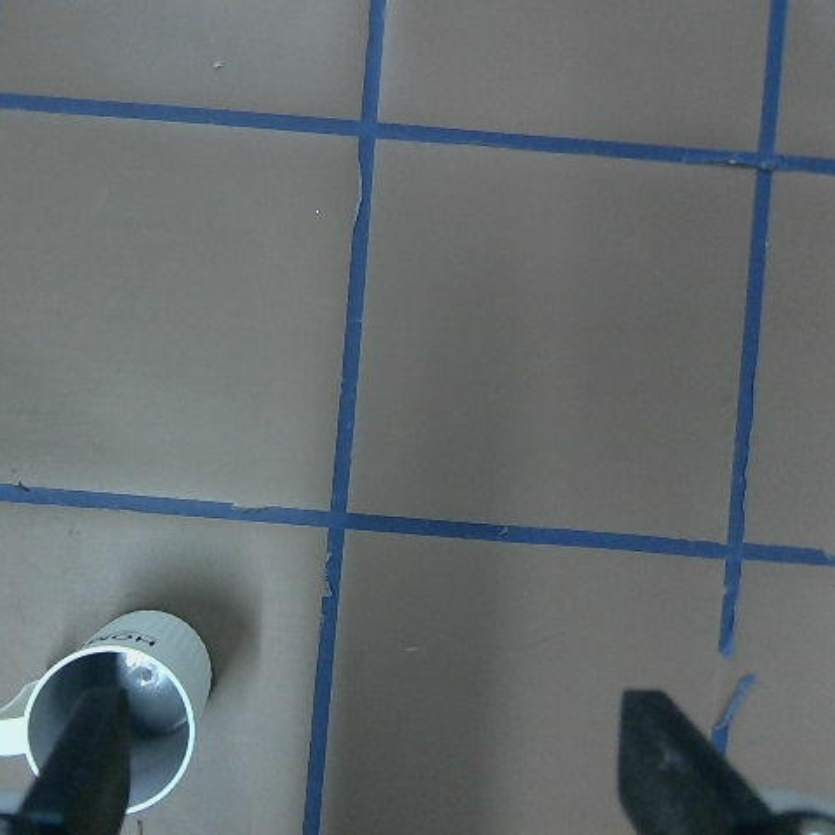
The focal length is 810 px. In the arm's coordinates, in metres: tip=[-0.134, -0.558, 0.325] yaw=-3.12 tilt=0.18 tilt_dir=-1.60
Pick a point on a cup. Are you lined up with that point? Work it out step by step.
Cup: pixel (152, 653)
Going straight down, the gripper lands at: (327, 550)
Gap right in the image ≈ -0.090 m
Gap up in the image ≈ -0.040 m
Image right, in the arm's axes = (cos(yaw), sin(yaw)) = (cos(-3.12), sin(-3.12)) = (-1.000, -0.022)
Image up, in the arm's axes = (-sin(yaw), cos(yaw)) = (0.022, -1.000)
Move = gap right × image right + gap up × image up = -0.090 × (-1.000, -0.022) + (-0.040) × (0.022, -1.000) = (0.089, 0.042) m
New position = tip + move = (-0.134, -0.558) + (0.089, 0.042) = (-0.045, -0.516) m
Distance to move = √(0.089² + 0.042²) = 0.098 m
Lined up (within 0.02 m)? 0.098 ≥ 0.02, so no
